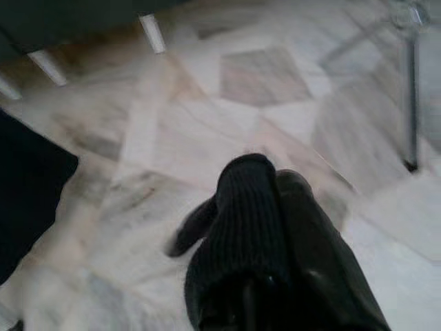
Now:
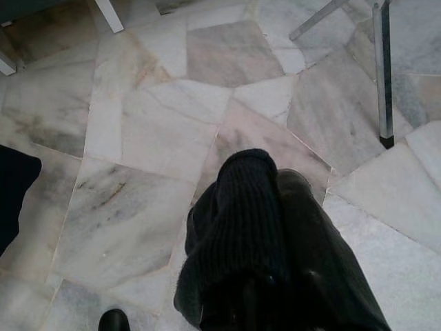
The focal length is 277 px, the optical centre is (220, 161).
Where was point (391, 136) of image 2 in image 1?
[414, 160]
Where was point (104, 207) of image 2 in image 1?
[134, 209]
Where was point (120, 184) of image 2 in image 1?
[150, 189]
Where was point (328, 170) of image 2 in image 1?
[350, 190]
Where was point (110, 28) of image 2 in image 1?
[152, 50]
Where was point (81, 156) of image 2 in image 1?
[118, 160]
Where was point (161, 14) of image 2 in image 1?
[199, 39]
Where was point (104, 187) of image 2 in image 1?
[136, 191]
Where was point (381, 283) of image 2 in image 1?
[402, 306]
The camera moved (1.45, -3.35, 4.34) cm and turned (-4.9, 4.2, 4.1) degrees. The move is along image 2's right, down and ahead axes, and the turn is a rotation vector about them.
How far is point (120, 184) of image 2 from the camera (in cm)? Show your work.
In image 1: (150, 189)
Lens distortion: small
With the camera's turn undone = (150, 189) rotated by (4.9, -4.2, -4.1) degrees = (130, 171)
Parallax in y = 171 - 184 = -13 px
Pixels from centre = 171 - 161 = 10 px
Depth = (focal length * move down - pixels from centre * move ahead) / parallax = (277 * (-3.35) - 10 * 4.34) / (-13) = (-927.95 - 43.4) / (-13) = -971.35 / (-13) = 74.7 cm
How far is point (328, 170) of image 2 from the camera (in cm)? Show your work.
In image 1: (350, 190)
Lens distortion: small
With the camera's turn undone = (350, 190) rotated by (4.9, -4.2, -4.1) degrees = (326, 157)
Parallax in y = 157 - 170 = -13 px
Pixels from centre = 157 - 161 = -4 px
Depth = (focal length * move down - pixels from centre * move ahead) / parallax = (277 * (-3.35) - (-4) * 4.34) / (-13) = (-927.95 - (-17.36)) / (-13) = -910.59 / (-13) = 70.0 cm
